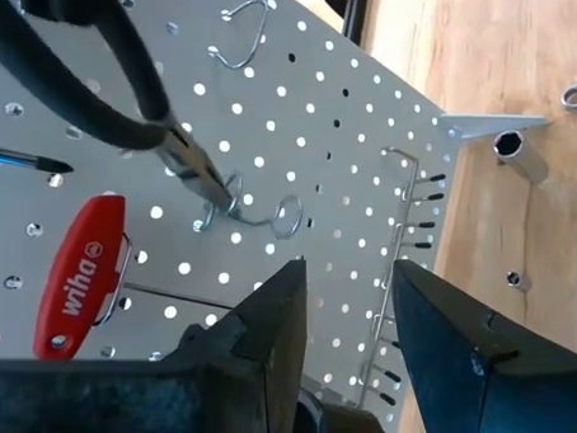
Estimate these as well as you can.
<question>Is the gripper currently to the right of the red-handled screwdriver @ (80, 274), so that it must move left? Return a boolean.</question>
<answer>True</answer>
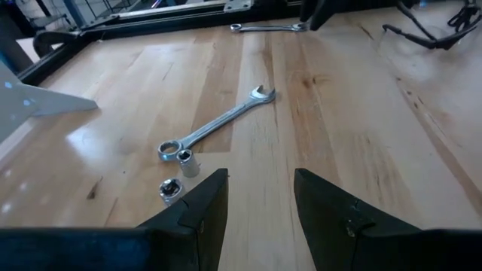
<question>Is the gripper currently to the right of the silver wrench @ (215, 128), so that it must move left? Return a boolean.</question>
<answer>True</answer>
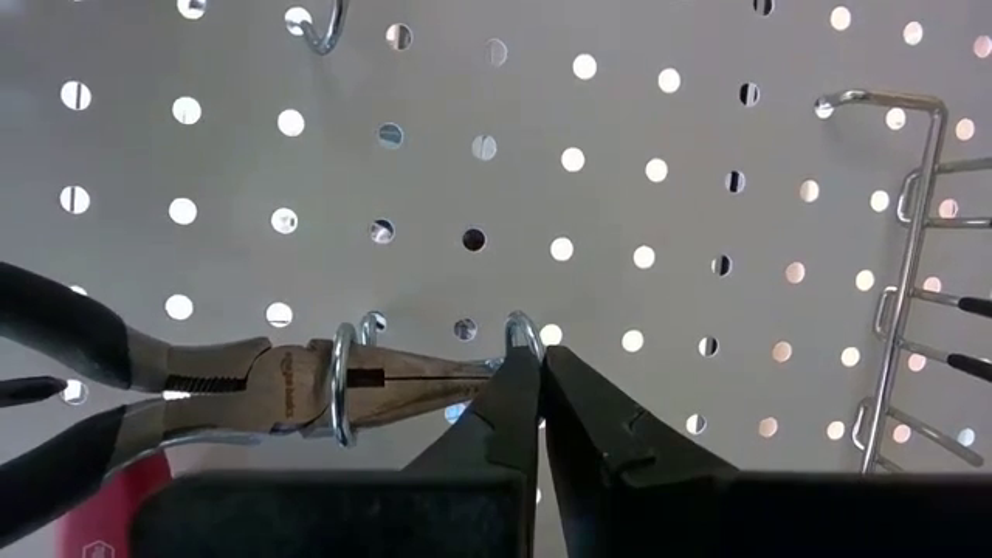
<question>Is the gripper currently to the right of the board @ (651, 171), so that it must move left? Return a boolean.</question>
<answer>False</answer>
